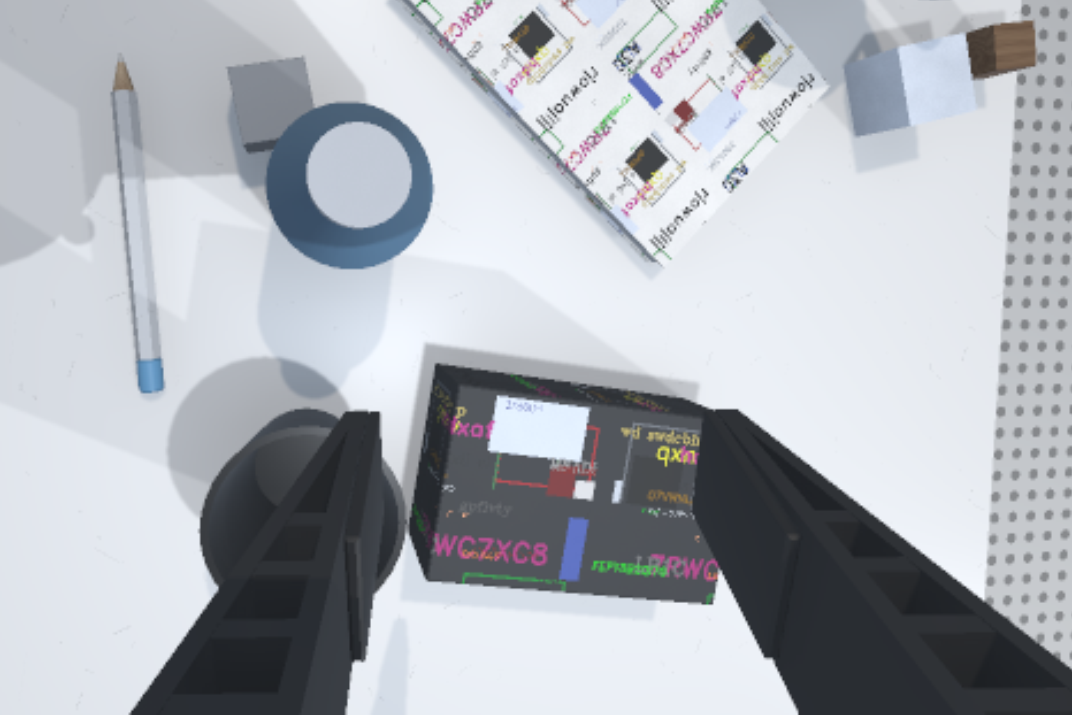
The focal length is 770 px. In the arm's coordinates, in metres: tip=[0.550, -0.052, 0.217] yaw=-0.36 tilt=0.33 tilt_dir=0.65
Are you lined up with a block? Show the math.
Block: at (1001, 49)
Where the gripper would land: (381, 316)
Gap right in the image ≈ 0.304 m
Gap up in the image ≈ 0.128 m
Image right, in the arm's axes = (cos(yaw), sin(yaw)) = (cos(-0.36), sin(-0.36)) = (0.936, -0.352)
Image up, in the arm's axes = (-sin(yaw), cos(yaw)) = (0.352, 0.936)
Move = gap right * image right + gap up * image up = 0.304 * (0.936, -0.352) + 0.128 * (0.352, 0.936) = (0.330, 0.013) m
Goal = tip + move = (0.550, -0.052) + (0.330, 0.013) = (0.880, -0.039) m
Distance to move = sqrt(0.330^2 + 0.013^2) = 0.330 m
Lined up (within 0.02 m)? 0.330 >= 0.02, so no
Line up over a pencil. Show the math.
Pencil: at (136, 231)
Where the gripper would land: (381, 316)
Gap right in the image ≈ -0.105 m
Gap up in the image ≈ 0.041 m
Image right, in the arm's axes = (cos(yaw), sin(yaw)) = (cos(-0.36), sin(-0.36)) = (0.936, -0.352)
Image up, in the arm's axes = (-sin(yaw), cos(yaw)) = (0.352, 0.936)
Move = gap right * image right + gap up * image up = -0.105 * (0.936, -0.352) + 0.041 * (0.352, 0.936) = (-0.084, 0.075) m
Goal = tip + move = (0.550, -0.052) + (-0.084, 0.075) = (0.466, 0.023) m
Distance to move = sqrt((-0.084)^2 + 0.075^2) = 0.113 m
Lined up already (within 0.02 m)? 0.113 >= 0.02, so no
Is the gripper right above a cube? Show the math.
Cube: at (270, 100)
Where the gripper would land: (381, 316)
Gap right in the image ≈ -0.048 m
Gap up in the image ≈ 0.093 m
Image right, in the arm's axes = (cos(yaw), sin(yaw)) = (cos(-0.36), sin(-0.36)) = (0.936, -0.352)
Image up, in the arm's axes = (-sin(yaw), cos(yaw)) = (0.352, 0.936)
Move = gap right * image right + gap up * image up = -0.048 * (0.936, -0.352) + 0.093 * (0.352, 0.936) = (-0.012, 0.104) m
Goal = tip + move = (0.550, -0.052) + (-0.012, 0.104) = (0.538, 0.052) m
Distance to move = sqrt((-0.012)^2 + 0.104^2) = 0.105 m
Lined up (within 0.02 m)? 0.105 >= 0.02, so no
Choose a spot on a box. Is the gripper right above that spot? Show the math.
Box: at (560, 488)
Where the gripper would land: (381, 316)
Gap right in the image ≈ 0.068 m
Gap up in the image ≈ -0.068 m
Image right, in the arm's axes = (cos(yaw), sin(yaw)) = (cos(-0.36), sin(-0.36)) = (0.936, -0.352)
Image up, in the arm's axes = (-sin(yaw), cos(yaw)) = (0.352, 0.936)
Move = gap right * image right + gap up * image up = 0.068 * (0.936, -0.352) + (-0.068) * (0.352, 0.936) = (0.040, -0.088) m
Goal = tip + move = (0.550, -0.052) + (0.040, -0.088) = (0.590, -0.140) m
Distance to move = sqrt(0.040^2 + (-0.088)^2) = 0.097 m
Lined up (within 0.02 m)? 0.097 >= 0.02, so no
